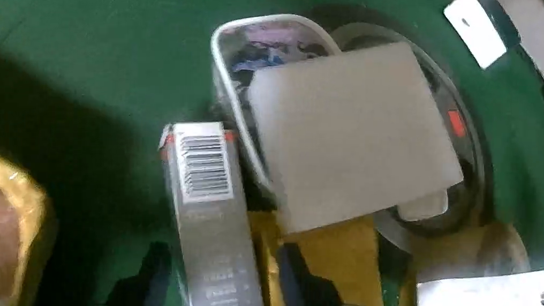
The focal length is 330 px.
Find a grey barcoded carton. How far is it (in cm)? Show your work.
Position in the image: (214, 241)
Opposite edges: (180, 249), (251, 237)
Size in the image = sqrt((251 - 180)**2 + (249 - 237)**2) = 72 px
True size ~ 2.5 cm
Distance from the camera = focal length * true size / size in the image = 330 * 2.5 / 72 = 11.5 cm
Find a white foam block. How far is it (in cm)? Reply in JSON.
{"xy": [350, 135], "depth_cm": 11.7}
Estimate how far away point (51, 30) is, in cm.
14.0
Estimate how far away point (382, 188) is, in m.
0.113
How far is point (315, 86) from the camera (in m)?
0.122
